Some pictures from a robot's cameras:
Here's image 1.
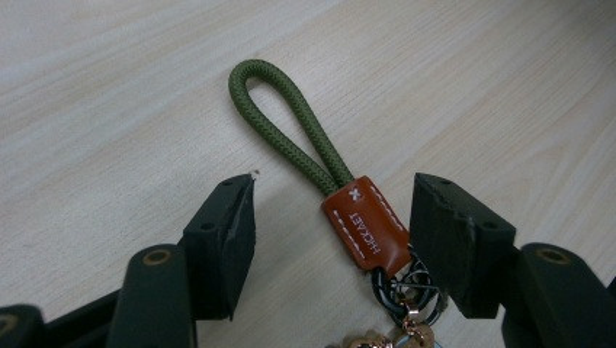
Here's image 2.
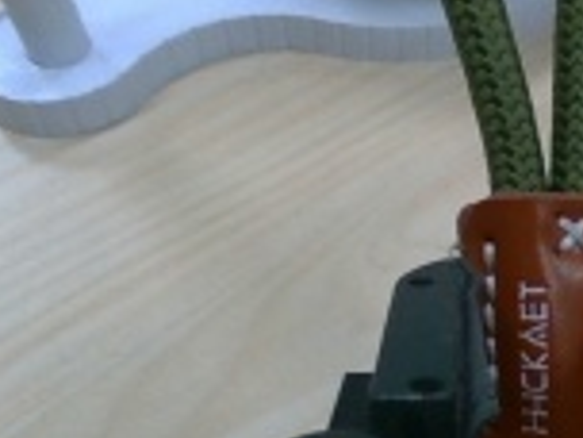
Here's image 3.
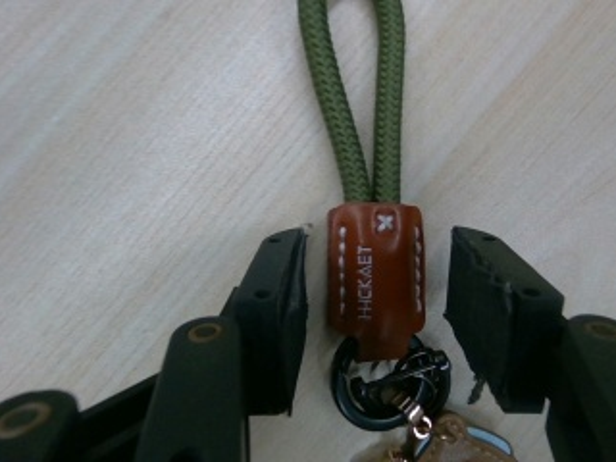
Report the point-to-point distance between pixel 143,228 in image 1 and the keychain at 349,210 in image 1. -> 0.078 m.
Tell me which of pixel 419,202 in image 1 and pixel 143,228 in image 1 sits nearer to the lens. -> Pixel 419,202 in image 1.
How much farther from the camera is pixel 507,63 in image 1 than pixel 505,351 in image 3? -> 0.100 m.
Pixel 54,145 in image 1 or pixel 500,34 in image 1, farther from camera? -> Pixel 500,34 in image 1.
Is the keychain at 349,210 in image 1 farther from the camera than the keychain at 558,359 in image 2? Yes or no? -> Yes.
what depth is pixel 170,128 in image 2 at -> 0.294 m.
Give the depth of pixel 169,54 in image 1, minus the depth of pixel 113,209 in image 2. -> -0.141 m.
